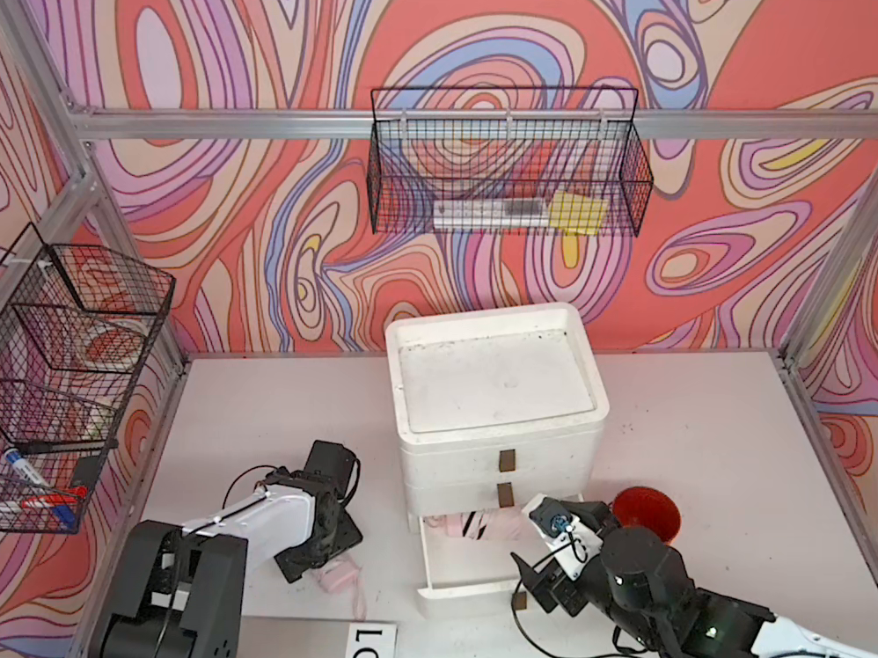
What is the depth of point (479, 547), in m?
0.954
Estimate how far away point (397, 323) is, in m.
0.890
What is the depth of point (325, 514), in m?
0.726
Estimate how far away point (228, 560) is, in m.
0.497
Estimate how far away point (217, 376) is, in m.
1.259
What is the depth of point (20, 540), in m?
0.835
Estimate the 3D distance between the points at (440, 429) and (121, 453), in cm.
59.7
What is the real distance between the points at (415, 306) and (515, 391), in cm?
39.8
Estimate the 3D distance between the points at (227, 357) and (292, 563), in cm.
55.5
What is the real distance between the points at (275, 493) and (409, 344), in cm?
31.6
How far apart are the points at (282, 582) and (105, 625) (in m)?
0.394
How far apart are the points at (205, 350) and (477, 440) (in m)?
0.705
